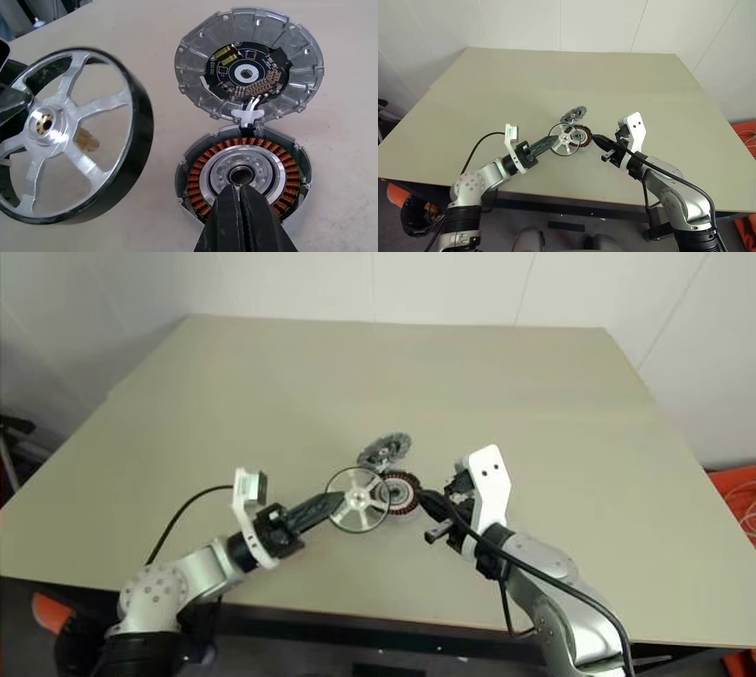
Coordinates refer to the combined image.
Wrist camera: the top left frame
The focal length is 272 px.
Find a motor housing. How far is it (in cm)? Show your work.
Pixel: (243, 174)
Endpoints: (175, 174), (310, 172)
Size in the image = sqrt((310 - 175)^2 + (174 - 172)^2) = 135 px
Physical size: about 8.9 cm
Depth = focal length * physical size / size in the image = 272 * 8.9 / 135 = 17.9 cm
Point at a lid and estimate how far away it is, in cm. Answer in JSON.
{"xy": [248, 63], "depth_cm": 16.3}
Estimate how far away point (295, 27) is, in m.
0.135
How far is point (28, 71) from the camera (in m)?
0.123
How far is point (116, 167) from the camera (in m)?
0.095
